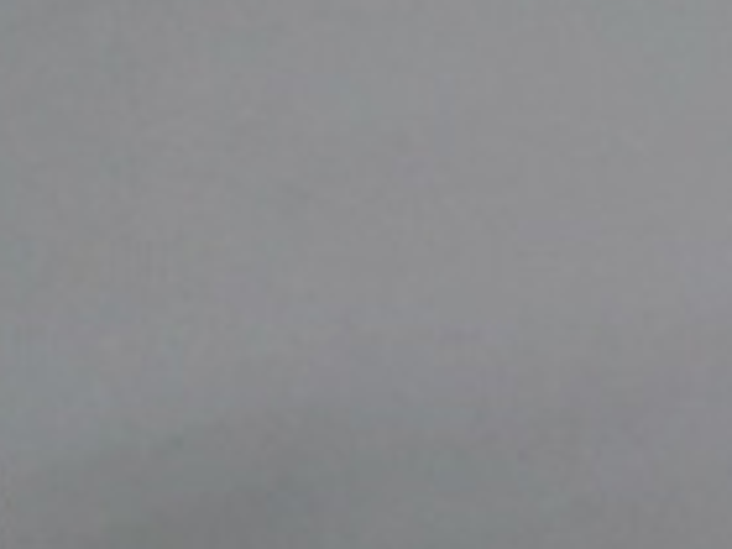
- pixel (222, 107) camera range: 8 inches
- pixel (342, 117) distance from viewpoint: 8 inches
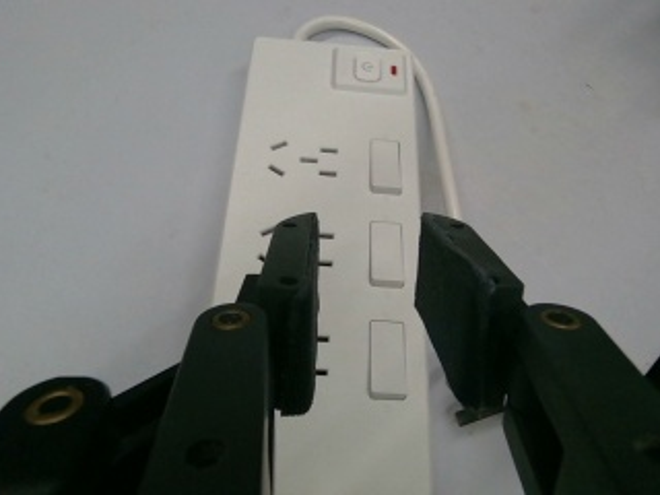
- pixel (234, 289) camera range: 7 inches
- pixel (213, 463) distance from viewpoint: 2 inches
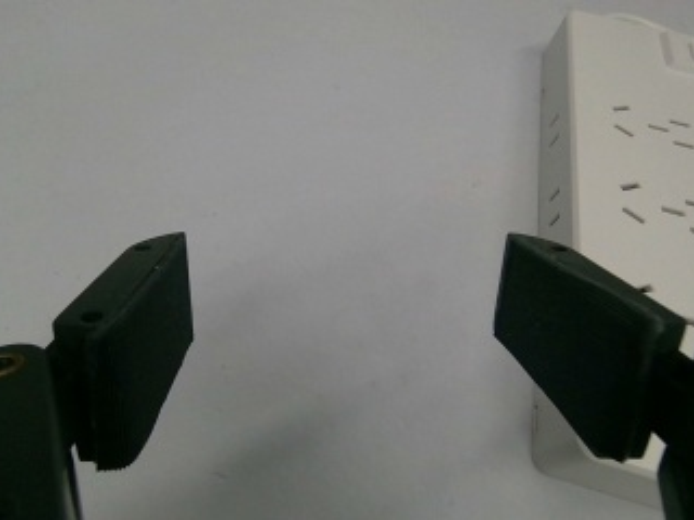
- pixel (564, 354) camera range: 3 inches
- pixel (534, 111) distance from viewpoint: 9 inches
